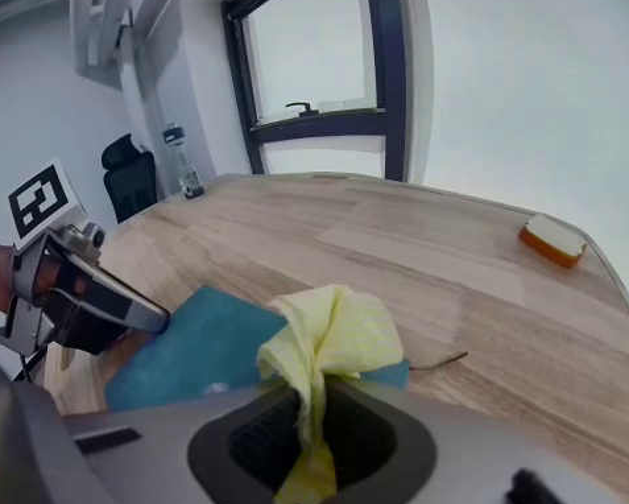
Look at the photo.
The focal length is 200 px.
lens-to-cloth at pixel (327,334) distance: 10 centimetres.
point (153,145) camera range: 122 centimetres.
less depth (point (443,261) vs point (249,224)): Point (443,261).
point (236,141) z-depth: 114 centimetres.
